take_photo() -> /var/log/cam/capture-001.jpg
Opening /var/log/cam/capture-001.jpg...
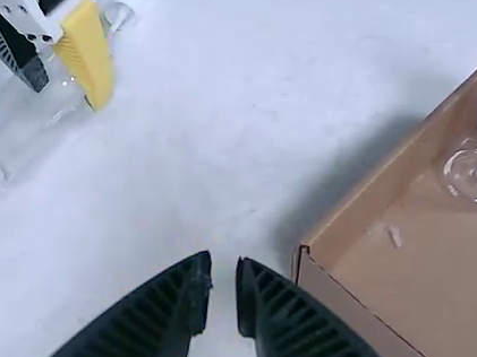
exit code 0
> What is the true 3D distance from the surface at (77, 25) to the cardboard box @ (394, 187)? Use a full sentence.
Taking depth into account, the surface at (77, 25) and the cardboard box @ (394, 187) are 179 mm apart.
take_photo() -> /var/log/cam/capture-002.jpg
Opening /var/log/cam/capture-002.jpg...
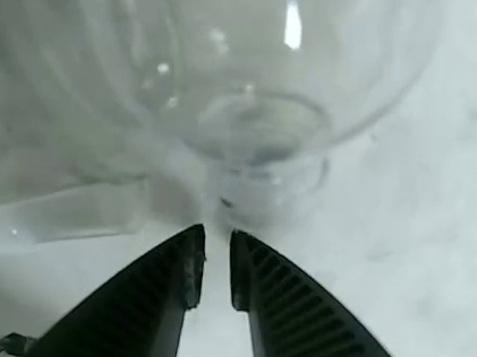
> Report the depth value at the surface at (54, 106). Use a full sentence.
Along the camera's viewing axis, the surface at (54, 106) is 109 mm out.
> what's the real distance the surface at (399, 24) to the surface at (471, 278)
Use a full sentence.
distance from the surface at (399, 24) to the surface at (471, 278) is roughly 65 mm
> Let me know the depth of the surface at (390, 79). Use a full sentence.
The surface at (390, 79) lies at roughly 91 mm from the camera.
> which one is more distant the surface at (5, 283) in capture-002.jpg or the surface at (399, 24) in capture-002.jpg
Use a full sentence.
In terms of distance to the camera, between the surface at (5, 283) in capture-002.jpg and the surface at (399, 24) in capture-002.jpg the larger belongs to the surface at (5, 283) in capture-002.jpg.
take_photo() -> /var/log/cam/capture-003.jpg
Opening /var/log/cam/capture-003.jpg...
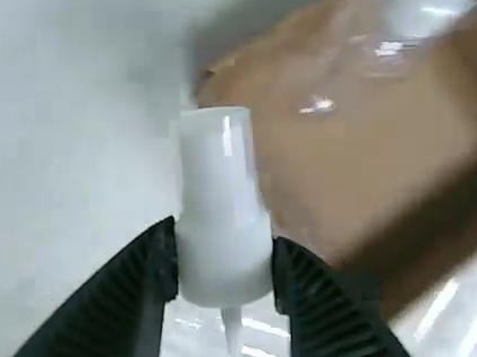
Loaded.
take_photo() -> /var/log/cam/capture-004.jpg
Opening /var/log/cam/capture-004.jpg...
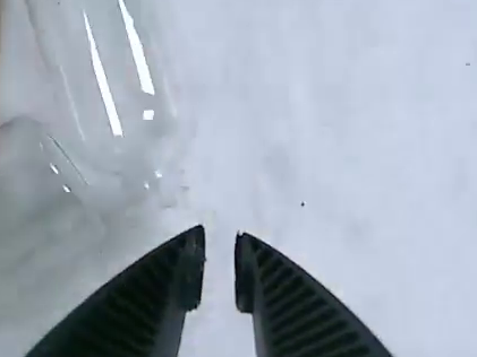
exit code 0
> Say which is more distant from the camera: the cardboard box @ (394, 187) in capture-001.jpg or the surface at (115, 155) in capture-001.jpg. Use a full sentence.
Out of the cardboard box @ (394, 187) in capture-001.jpg and the surface at (115, 155) in capture-001.jpg, the one further from the camera is the surface at (115, 155) in capture-001.jpg.
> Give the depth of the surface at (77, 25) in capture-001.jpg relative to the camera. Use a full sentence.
Looking through the camera, the surface at (77, 25) in capture-001.jpg is about 259 mm away.
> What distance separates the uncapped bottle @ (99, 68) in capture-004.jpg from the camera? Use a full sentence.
The uncapped bottle @ (99, 68) in capture-004.jpg is at a depth of 198 mm.
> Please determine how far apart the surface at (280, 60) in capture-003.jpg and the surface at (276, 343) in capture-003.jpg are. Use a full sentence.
A straight line from the surface at (280, 60) in capture-003.jpg to the surface at (276, 343) in capture-003.jpg would be 153 mm long.
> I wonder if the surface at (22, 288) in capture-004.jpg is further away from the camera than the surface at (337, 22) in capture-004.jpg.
no
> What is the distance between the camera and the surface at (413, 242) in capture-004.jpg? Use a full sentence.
From the look of it, the surface at (413, 242) in capture-004.jpg is 204 mm from the camera.
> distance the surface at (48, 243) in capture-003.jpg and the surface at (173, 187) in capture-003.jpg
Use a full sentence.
The vector from the surface at (48, 243) in capture-003.jpg to the surface at (173, 187) in capture-003.jpg has a length of 69 mm.
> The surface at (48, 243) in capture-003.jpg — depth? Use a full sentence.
Seen from the camera, the surface at (48, 243) in capture-003.jpg lies at a depth of 260 mm.
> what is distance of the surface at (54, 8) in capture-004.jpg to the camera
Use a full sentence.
The camera sees the surface at (54, 8) in capture-004.jpg at a depth of 199 mm.
